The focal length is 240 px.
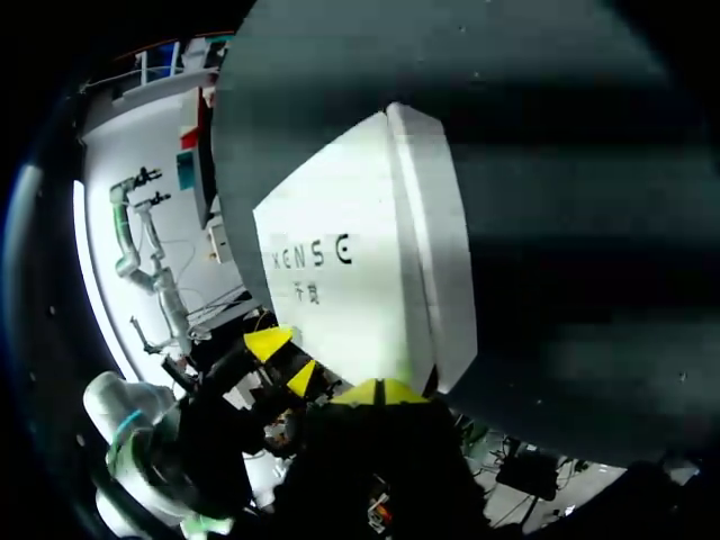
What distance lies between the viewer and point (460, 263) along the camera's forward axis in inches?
4.24

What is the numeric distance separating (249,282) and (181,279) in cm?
270.2

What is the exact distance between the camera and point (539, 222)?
3.37 inches

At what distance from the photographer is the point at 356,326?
11.7 centimetres

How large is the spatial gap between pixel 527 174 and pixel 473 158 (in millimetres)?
28

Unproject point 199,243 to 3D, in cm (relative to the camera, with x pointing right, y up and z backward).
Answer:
(-221.8, 55.5, -233.0)

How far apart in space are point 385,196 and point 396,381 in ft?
0.26

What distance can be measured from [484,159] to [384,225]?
62 mm

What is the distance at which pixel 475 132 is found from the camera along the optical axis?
0.290ft

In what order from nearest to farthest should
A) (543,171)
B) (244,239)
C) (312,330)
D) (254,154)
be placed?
1. (543,171)
2. (312,330)
3. (254,154)
4. (244,239)

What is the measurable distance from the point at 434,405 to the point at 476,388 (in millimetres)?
96

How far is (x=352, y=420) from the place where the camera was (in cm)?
6.8

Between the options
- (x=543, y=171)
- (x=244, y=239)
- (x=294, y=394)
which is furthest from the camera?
(x=244, y=239)

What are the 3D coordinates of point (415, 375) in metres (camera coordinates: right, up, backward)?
(0.017, -0.038, -0.097)

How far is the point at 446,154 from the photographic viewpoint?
0.320 ft

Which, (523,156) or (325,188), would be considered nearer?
(523,156)

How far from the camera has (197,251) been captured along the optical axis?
7.643 ft

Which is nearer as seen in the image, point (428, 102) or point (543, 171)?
point (543, 171)

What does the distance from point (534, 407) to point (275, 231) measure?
238mm

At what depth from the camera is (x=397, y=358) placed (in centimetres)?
10.0

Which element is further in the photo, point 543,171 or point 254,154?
point 254,154

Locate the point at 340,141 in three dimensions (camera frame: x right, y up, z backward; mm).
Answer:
(-17, 71, -98)

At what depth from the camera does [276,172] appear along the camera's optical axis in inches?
9.55
